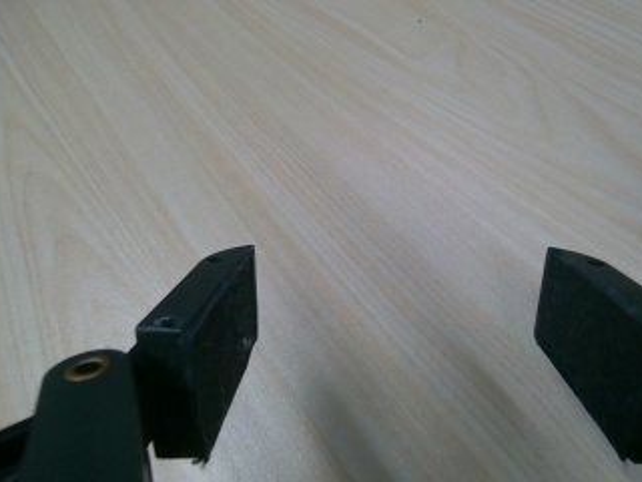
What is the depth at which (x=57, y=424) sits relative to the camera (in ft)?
0.177

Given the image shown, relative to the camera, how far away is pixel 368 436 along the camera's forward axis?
0.376 feet

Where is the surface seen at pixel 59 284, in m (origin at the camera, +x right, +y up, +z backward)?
(-0.091, -0.015, -0.158)

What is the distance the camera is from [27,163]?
0.194 meters

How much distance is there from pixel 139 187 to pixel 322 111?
79 mm

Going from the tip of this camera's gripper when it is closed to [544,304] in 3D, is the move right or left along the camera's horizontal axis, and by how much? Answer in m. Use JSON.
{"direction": "right", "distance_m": 0.032}

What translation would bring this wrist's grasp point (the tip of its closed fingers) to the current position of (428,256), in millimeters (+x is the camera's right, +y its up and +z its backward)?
(18, 4, -28)

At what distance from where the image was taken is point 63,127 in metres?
0.204

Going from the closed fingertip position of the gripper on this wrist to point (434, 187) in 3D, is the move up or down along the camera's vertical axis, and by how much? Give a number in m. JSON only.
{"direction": "up", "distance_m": 0.028}

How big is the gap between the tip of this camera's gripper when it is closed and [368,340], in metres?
0.027

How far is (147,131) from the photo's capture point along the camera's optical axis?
7.61 inches

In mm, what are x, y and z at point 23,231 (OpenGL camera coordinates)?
(-113, 3, -174)

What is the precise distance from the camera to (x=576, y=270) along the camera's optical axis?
3.18 inches

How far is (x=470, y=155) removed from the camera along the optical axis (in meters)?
0.158

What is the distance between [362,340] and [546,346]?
0.051 meters

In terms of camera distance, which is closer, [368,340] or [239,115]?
[368,340]

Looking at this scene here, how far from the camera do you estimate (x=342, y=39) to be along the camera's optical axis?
8.14 inches

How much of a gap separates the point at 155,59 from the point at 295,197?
4.72 inches

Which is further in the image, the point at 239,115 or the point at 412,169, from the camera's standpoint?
the point at 239,115

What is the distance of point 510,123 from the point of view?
0.162m

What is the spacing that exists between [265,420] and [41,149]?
0.159m

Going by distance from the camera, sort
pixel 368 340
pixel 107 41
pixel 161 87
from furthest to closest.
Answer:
pixel 107 41 → pixel 161 87 → pixel 368 340

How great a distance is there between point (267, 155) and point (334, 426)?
0.342 feet

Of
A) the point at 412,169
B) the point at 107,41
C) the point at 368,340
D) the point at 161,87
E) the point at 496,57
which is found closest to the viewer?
the point at 368,340

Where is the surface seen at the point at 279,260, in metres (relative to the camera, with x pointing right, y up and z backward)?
(-0.013, -0.006, -0.148)

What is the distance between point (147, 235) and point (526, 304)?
0.131 meters
